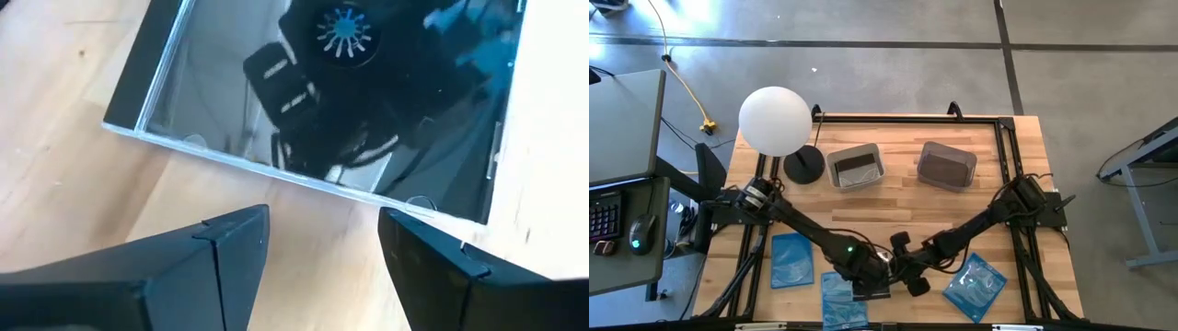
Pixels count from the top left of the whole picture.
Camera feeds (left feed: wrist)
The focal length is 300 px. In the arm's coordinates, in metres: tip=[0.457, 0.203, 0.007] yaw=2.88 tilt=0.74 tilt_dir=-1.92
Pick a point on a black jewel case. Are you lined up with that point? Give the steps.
Black jewel case: pixel (341, 101)
Going straight down, the gripper lands at: (324, 219)
Offset right in the image ~ 0.007 m
Offset up in the image ~ 0.051 m
Image right, in the arm's axes = (cos(yaw), sin(yaw)) = (cos(2.88), sin(2.88)) = (-0.966, 0.259)
Image up, in the arm's axes = (-sin(yaw), cos(yaw)) = (-0.259, -0.966)
Move = offset right * image right + offset up * image up = 0.007 * (-0.966, 0.259) + 0.051 * (-0.259, -0.966) = (-0.020, -0.047) m
Goal = tip + move = (0.457, 0.203) + (-0.020, -0.047) = (0.437, 0.156) m
Length of the move = sqrt((-0.020)**2 + (-0.047)**2) = 0.051 m
Lined up (within 0.02 m)? 0.051 >= 0.02, so no
